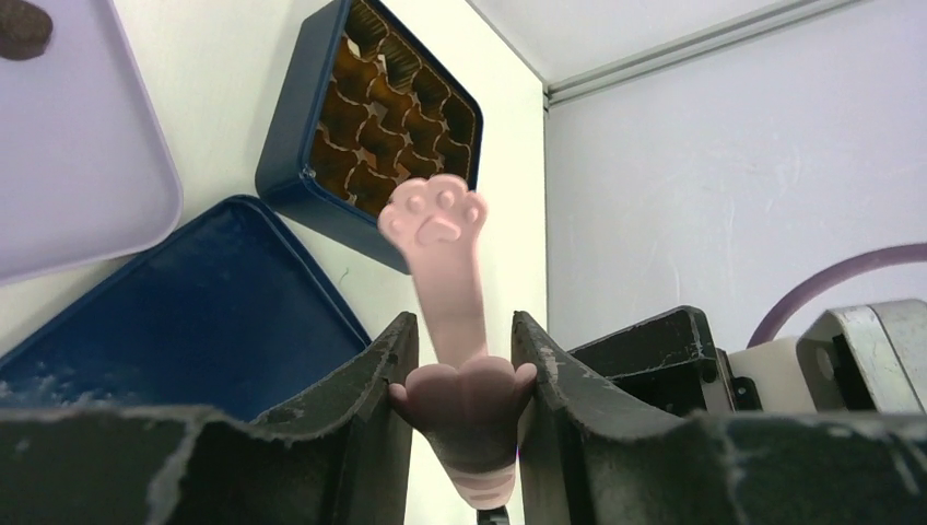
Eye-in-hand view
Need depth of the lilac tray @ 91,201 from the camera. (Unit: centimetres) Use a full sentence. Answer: The camera sees the lilac tray @ 91,201 at a depth of 25 cm.
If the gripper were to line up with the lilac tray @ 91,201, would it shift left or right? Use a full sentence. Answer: With the gripper as reference, the lilac tray @ 91,201 sits to the left.
